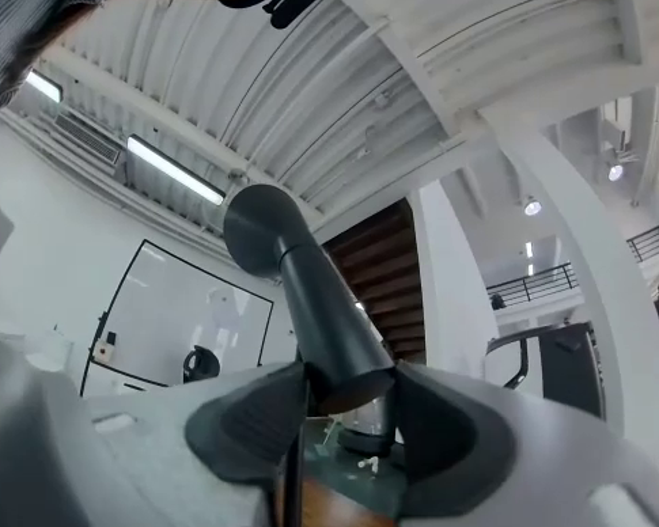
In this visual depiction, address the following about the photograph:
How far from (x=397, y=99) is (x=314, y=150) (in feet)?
2.829

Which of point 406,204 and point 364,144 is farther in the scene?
point 406,204

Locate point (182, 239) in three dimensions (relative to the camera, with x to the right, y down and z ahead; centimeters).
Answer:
(-223.1, -35.5, 280.3)

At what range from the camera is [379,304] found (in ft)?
9.539

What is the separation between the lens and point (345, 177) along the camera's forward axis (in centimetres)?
202.9

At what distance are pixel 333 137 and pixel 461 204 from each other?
14.586ft

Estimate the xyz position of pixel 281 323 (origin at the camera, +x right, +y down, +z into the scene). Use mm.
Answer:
(-860, 1079, 3588)

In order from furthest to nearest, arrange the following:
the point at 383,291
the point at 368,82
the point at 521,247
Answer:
the point at 521,247 → the point at 383,291 → the point at 368,82

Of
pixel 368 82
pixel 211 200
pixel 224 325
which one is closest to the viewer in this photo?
pixel 368 82

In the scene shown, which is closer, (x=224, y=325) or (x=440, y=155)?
(x=440, y=155)

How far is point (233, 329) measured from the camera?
1.609 m

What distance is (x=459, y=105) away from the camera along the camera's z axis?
3.897ft

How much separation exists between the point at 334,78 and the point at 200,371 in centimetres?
212.1

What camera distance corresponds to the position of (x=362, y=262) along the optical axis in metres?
2.692

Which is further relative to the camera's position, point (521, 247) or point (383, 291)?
point (521, 247)

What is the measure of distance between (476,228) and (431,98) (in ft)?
16.811

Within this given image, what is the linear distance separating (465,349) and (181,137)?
3.107 metres

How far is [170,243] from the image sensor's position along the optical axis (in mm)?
2744

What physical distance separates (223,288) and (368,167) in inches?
68.35

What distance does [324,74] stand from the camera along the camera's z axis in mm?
1052

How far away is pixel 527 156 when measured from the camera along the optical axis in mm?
764

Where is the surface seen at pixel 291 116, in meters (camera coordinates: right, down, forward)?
(-0.350, -1.262, 1.544)

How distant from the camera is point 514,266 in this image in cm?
492.5
